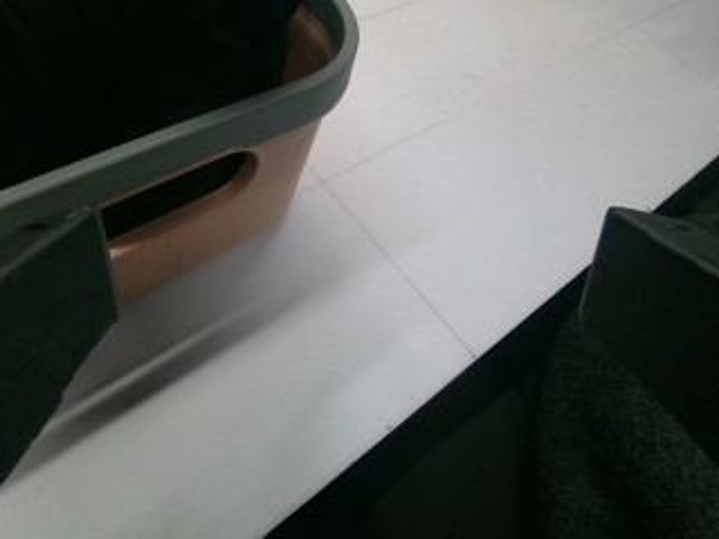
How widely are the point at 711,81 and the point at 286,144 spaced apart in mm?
360

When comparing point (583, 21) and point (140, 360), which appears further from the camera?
point (583, 21)

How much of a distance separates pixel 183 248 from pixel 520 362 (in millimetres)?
211

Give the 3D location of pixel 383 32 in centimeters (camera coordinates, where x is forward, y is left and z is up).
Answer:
(30.5, -1.4, 14.7)

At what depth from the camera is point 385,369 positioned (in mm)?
198

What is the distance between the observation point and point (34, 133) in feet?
0.372

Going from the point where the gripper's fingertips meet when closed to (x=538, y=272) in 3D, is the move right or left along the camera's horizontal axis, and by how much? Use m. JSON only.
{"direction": "right", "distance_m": 0.091}

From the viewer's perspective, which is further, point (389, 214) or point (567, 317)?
point (567, 317)

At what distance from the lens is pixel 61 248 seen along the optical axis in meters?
0.070

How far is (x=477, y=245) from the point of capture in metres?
0.241

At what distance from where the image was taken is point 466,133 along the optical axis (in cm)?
27.8

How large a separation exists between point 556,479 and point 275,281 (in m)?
0.165

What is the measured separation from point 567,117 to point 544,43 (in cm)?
7.1

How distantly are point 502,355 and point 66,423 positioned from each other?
22.9cm

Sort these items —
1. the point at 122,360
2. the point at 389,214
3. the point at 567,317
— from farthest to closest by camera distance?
the point at 567,317, the point at 389,214, the point at 122,360

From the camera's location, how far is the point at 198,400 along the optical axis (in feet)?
0.566

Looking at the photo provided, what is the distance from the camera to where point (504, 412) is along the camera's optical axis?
280 millimetres

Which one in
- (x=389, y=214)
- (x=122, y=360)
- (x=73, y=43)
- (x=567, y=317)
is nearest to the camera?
(x=73, y=43)

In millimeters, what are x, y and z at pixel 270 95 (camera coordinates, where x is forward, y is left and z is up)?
(131, 24, 48)

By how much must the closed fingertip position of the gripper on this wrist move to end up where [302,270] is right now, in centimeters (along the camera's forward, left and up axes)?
(10.1, 1.9, -0.5)

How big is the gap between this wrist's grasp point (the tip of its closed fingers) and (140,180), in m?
0.053

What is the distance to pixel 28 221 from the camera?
0.103 metres

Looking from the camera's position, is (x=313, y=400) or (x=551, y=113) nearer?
(x=313, y=400)

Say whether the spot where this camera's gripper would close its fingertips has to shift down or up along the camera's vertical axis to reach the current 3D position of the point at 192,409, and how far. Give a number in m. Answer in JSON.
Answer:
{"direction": "down", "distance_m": 0.055}

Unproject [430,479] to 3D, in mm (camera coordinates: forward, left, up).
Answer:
(250, -35, -106)

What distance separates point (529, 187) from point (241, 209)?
166 mm

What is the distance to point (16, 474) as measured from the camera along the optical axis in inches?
5.79
